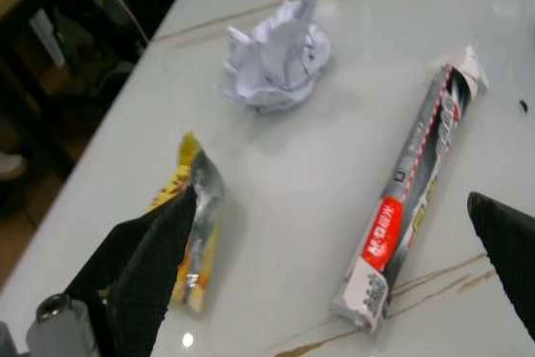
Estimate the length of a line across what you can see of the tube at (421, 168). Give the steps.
Physical span ≈ 20.7 cm
Edge pixels: (353, 322), (473, 53)
Span in pixels = √((473 − 353)² + (322 − 53)²) = 295 px
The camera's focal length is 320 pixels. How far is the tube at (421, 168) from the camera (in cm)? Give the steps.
Distance from the camera = focal length × physical span ÷ span in pixels = 320 × 20.7 ÷ 295 = 22.5 cm
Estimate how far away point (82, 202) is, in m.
0.326
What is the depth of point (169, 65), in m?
0.434
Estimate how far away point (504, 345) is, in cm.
17.8
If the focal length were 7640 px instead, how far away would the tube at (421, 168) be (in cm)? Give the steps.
Distance from the camera = focal length × physical span ÷ span in pixels = 7640 × 20.7 ÷ 295 = 536.1 cm
